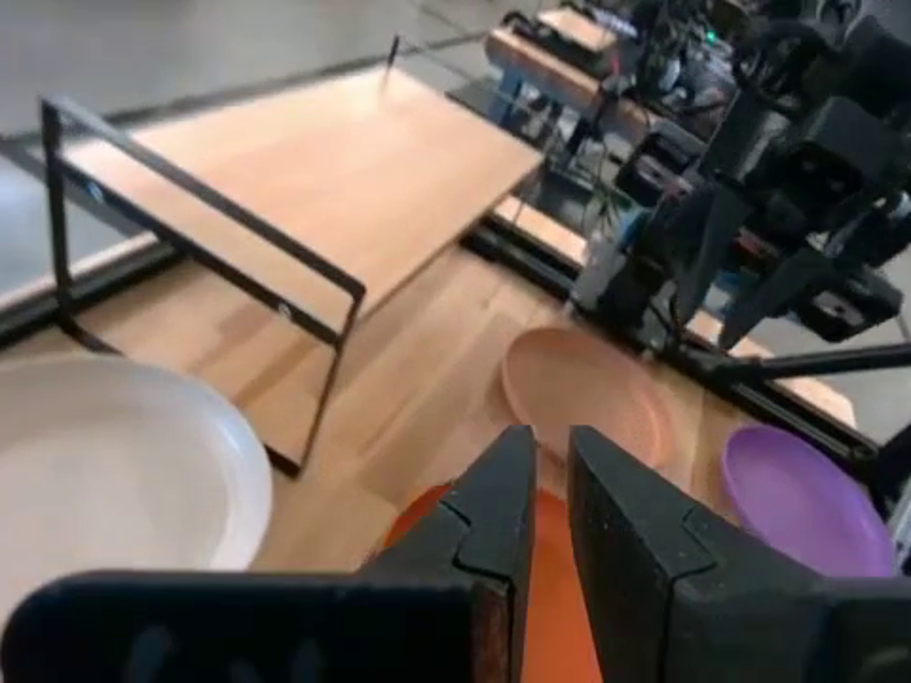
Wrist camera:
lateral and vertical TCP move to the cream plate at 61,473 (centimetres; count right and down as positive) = (-27.4, +14.0)
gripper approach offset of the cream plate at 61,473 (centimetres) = 21.9
